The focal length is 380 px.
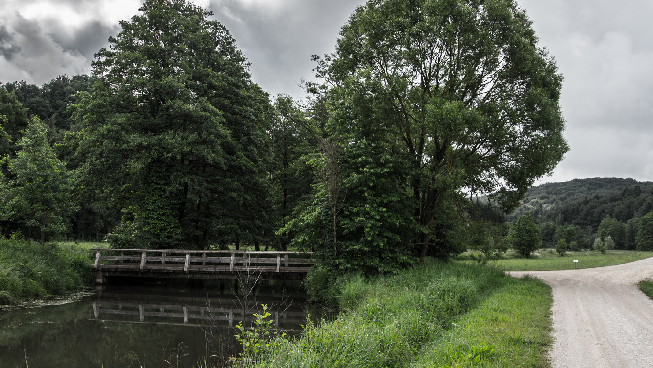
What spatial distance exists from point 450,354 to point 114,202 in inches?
840

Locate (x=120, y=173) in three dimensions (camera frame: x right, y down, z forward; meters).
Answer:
(-11.27, -0.57, 20.52)

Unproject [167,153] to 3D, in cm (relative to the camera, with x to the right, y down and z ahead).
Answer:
(-833, -161, 1977)

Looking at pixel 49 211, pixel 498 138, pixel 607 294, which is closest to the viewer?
pixel 607 294

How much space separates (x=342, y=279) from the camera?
14.9 metres

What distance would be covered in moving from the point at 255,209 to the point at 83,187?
9792 millimetres

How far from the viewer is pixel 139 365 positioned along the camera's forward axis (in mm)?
8675

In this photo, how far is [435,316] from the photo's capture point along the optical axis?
9178mm

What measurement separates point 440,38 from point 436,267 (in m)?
9.24

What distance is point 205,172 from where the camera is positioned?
22.8 m

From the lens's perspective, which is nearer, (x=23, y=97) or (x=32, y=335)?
(x=32, y=335)

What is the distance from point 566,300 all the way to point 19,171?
22.8m

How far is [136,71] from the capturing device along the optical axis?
20475mm

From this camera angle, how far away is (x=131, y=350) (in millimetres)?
9754

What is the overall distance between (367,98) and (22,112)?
4370 cm

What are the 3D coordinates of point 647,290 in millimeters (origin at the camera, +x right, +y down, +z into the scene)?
(10576, 3483, 13040)

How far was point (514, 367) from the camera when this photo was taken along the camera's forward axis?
553 centimetres

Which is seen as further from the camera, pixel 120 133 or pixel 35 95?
pixel 35 95

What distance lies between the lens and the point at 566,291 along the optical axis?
43.8 ft

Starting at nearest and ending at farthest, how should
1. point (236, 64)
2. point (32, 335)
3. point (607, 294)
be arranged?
point (32, 335) → point (607, 294) → point (236, 64)

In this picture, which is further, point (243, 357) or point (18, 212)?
point (18, 212)

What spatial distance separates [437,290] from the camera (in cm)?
1122

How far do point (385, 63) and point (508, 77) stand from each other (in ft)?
16.9
